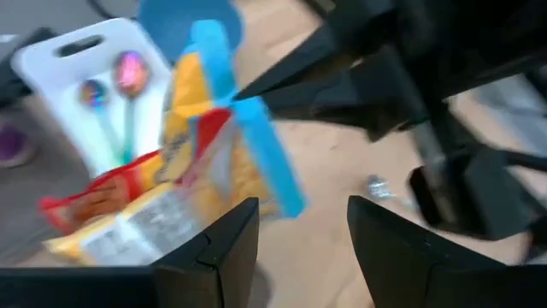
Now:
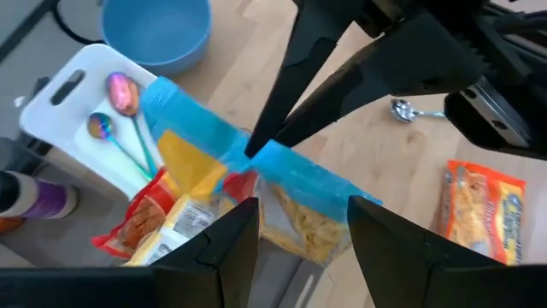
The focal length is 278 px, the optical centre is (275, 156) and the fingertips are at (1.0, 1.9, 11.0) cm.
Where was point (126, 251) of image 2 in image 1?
[70, 225]
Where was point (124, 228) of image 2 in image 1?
[79, 200]
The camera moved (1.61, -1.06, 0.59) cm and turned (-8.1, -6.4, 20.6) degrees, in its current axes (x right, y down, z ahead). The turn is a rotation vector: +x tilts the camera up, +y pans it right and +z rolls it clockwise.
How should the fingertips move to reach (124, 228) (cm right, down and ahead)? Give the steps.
In image 1: (79, 200)
Lens distortion: small
With the camera's turn undone = (79, 200) rotated by (8.1, 6.4, -20.6) degrees = (144, 214)
Shift in x = 144 − 124 = 20 px
Pixels from centre = 144 − 275 = -131 px
Depth = (focal length × move right − pixels from centre × move ahead) / shift = (278 × 1.61 − (-131) × 0.59) / 20 = (447.58 − (-77.29)) / 20 = 524.87 / 20 = 26.2 cm
Right of the camera ≈ -14.4 cm
Down from the camera ≈ 6.8 cm
From the fingertips = (right, down, depth) − fingertips = (-14.4, 6.8, 26.2) − (1.0, 1.9, 11.0) = (-15.4, 4.9, 15.2) cm
If I closed now, would that point be between the fingertips? no
